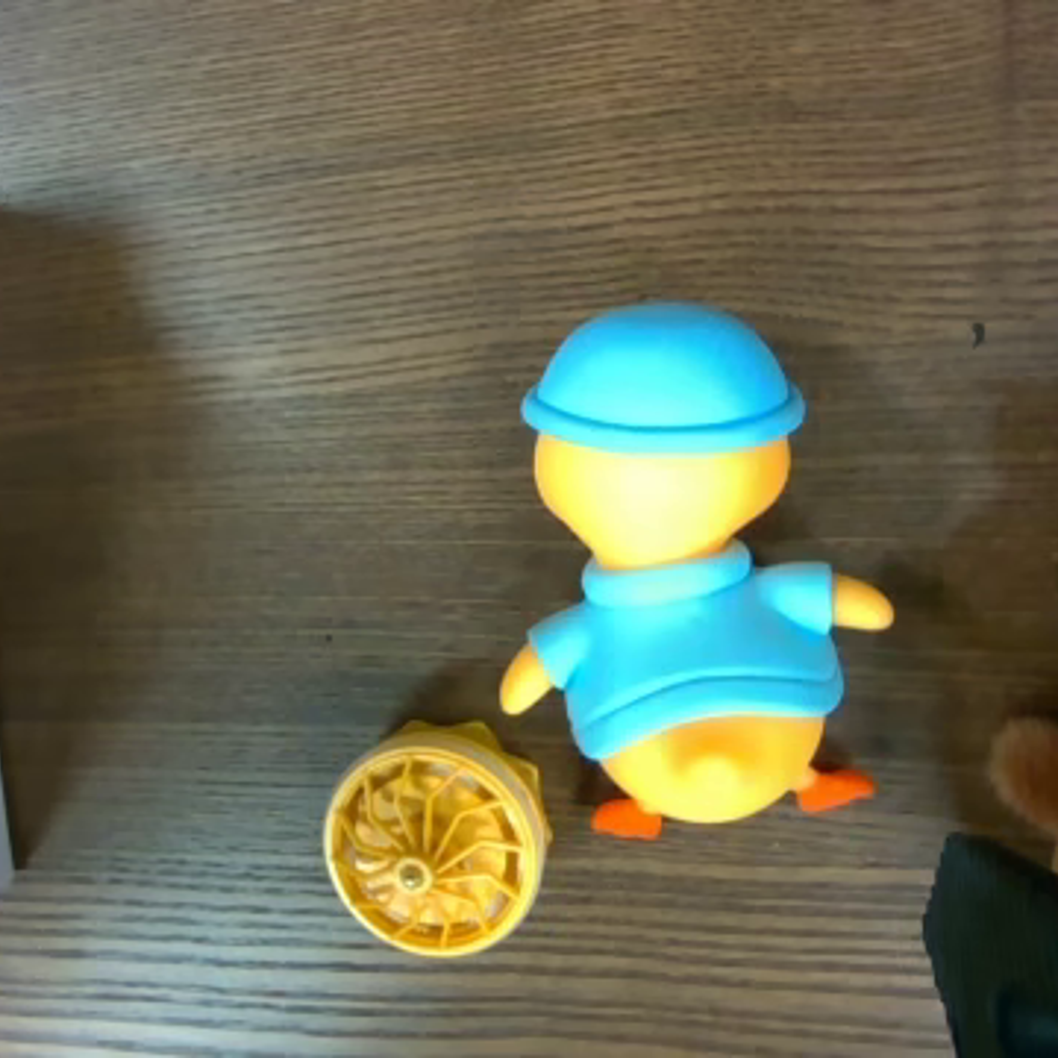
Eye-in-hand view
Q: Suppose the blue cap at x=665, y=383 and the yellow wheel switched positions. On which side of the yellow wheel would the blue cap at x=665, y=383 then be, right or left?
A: Left.
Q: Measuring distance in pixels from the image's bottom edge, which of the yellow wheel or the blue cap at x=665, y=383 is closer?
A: The yellow wheel.
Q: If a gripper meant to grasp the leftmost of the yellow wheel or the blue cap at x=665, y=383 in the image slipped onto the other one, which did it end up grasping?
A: The blue cap.
